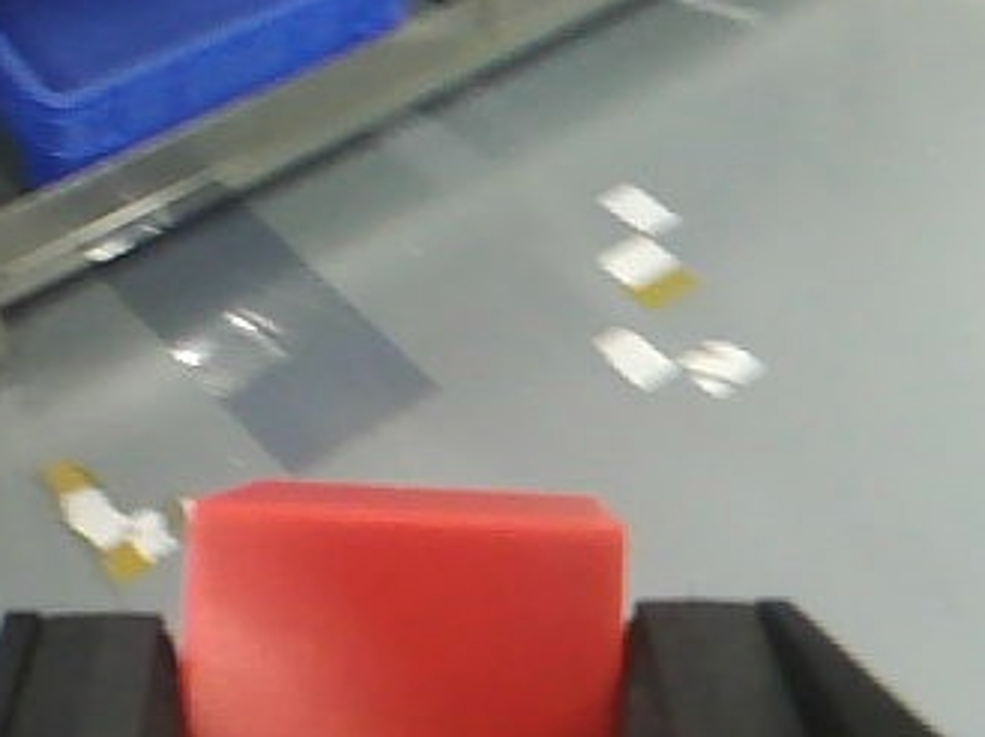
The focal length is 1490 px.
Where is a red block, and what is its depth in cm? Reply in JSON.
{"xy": [399, 654], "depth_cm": 11.3}
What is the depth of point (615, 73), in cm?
179.2
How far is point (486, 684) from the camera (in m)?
0.112
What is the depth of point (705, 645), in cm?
10.7
